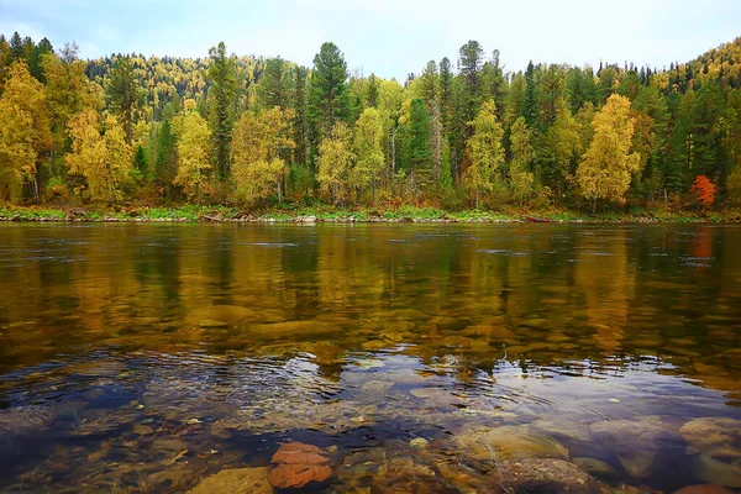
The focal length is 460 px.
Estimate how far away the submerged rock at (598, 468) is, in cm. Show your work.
Edges: (572, 461), (618, 473)
Physical size ≈ 37.1 cm
Size in pixels = sqrt((618 - 572)^2 + (473 - 461)^2) = 48 px
Distance from the camera = focal length * physical size / size in pixels = 460 * 37.1 / 48 = 355.5 cm
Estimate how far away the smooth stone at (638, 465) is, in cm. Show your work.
Edges: (616, 456), (654, 456)
Physical size ≈ 29.6 cm
Size in pixels = 654 - 616 = 38 px
Distance from the camera = focal length * physical size / size in pixels = 460 * 29.6 / 38 = 358.3 cm
